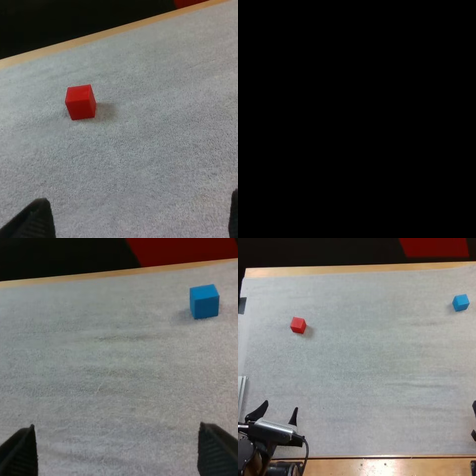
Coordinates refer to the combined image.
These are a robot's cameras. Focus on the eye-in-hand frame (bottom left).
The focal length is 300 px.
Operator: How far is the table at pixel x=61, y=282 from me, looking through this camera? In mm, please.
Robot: 725 millimetres
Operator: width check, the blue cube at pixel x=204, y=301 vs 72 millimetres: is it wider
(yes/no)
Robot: no
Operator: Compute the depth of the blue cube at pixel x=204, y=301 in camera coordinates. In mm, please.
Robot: 494 millimetres
